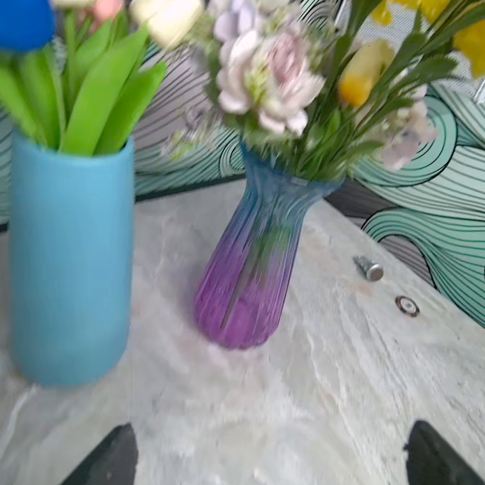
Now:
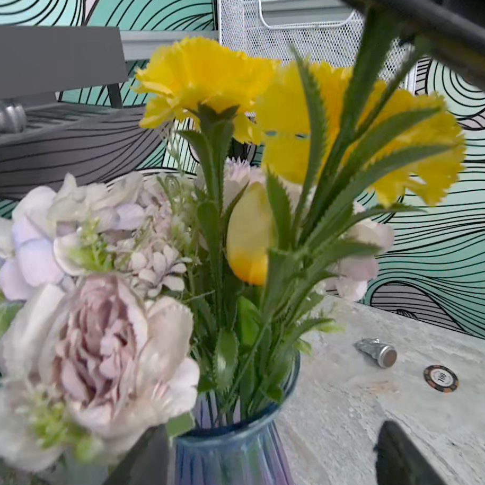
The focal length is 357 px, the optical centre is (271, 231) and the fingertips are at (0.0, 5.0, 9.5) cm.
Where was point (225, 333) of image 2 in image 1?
[317, 126]
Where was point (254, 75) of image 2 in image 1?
out of view
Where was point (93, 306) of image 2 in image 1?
[284, 46]
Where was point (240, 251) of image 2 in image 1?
[353, 75]
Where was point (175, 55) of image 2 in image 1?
out of view
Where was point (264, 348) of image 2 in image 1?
[333, 150]
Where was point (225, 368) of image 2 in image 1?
[310, 145]
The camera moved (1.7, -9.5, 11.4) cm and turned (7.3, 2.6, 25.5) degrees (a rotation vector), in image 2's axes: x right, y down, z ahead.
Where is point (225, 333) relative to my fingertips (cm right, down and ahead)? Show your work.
In image 1: (317, 126)
Lens distortion: small, but non-square pixels can throw off triangulation
Depth ≈ 17.2 cm
Right of the camera ≈ -2.2 cm
Down from the camera ≈ 4.6 cm
Offset = (right, down, depth) - fingertips = (-2.2, 4.6, 17.2) - (0.0, 5.0, 9.5) = (-2.2, -0.4, 7.7) cm
Would the fingertips close on that exact spot? no
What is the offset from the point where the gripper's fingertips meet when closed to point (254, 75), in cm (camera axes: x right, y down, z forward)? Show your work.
In image 1: out of view, so can't triangulate
Depth ≈ 15.2 cm
Right of the camera ≈ -0.7 cm
Down from the camera ≈ -6.2 cm
Offset = (right, down, depth) - fingertips = (-0.7, -6.2, 15.2) - (0.0, 5.0, 9.5) = (-0.7, -11.2, 5.7) cm
Would the fingertips close on that exact spot? no
